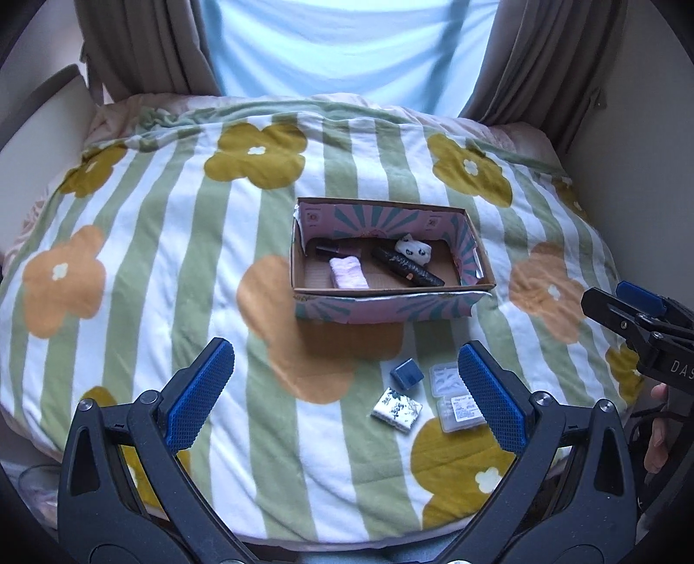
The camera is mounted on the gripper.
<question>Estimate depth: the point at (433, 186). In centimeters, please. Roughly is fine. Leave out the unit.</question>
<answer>58</answer>
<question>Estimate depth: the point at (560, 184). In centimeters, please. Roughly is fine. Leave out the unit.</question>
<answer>75</answer>
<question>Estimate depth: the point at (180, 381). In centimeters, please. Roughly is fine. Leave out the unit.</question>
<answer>7</answer>
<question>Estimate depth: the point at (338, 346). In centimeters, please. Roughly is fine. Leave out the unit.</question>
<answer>41</answer>
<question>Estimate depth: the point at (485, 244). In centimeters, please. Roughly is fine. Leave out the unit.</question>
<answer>55</answer>
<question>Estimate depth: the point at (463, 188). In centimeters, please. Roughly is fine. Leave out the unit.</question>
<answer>60</answer>
